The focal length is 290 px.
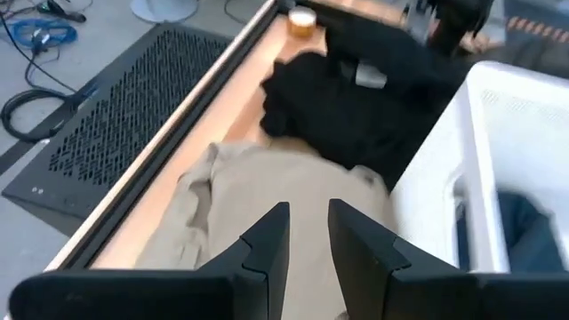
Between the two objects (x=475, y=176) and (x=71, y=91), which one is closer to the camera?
(x=475, y=176)

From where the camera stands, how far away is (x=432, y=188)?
0.28m

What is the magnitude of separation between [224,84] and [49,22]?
1.94 metres

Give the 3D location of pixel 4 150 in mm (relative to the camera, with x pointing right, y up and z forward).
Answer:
(-1205, 57, 1215)

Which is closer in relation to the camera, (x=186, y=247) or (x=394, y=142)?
(x=186, y=247)

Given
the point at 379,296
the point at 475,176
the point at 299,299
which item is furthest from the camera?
the point at 299,299

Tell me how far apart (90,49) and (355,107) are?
1870 millimetres

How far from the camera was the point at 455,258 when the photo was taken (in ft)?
0.71

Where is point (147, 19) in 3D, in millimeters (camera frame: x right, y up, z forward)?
(-917, 950, 1871)

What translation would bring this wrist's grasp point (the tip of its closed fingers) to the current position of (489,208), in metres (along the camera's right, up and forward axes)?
(0.121, -0.010, 0.075)

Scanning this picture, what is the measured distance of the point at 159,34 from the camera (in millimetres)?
836

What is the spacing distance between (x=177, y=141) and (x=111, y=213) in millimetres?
134

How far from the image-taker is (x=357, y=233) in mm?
75

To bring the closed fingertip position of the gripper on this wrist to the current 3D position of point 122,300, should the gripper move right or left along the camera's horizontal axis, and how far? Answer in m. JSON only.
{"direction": "left", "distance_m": 0.030}

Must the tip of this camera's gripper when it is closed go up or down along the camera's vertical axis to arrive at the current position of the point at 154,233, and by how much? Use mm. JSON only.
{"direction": "down", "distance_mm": 65}

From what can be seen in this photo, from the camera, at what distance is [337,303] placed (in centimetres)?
26.6

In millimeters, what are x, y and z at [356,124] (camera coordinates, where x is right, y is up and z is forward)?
(96, 56, 402)

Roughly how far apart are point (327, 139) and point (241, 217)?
16.5 cm

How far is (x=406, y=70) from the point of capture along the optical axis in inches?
17.51

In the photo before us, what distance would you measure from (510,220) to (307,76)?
32.0 centimetres

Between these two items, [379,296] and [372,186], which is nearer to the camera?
[379,296]

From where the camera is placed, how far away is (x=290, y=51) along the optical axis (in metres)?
0.60

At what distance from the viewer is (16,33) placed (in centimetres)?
164.9

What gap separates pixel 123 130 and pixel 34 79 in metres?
1.34

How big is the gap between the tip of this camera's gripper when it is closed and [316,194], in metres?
0.24

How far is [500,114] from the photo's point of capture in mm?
299

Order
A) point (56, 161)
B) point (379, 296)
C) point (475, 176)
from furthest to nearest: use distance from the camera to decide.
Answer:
point (56, 161)
point (475, 176)
point (379, 296)
